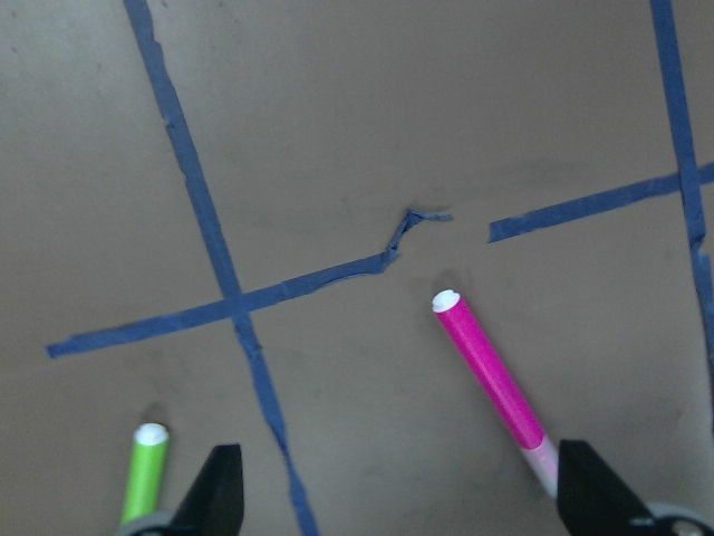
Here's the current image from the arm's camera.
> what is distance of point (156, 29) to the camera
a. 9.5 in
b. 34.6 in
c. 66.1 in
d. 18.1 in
a
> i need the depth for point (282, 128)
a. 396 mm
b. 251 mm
b
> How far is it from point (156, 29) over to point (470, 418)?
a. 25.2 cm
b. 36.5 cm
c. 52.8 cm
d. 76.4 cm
a
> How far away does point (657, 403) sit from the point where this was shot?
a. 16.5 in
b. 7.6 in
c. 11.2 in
c
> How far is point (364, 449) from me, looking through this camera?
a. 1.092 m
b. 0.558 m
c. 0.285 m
c
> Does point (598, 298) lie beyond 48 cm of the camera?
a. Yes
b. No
b
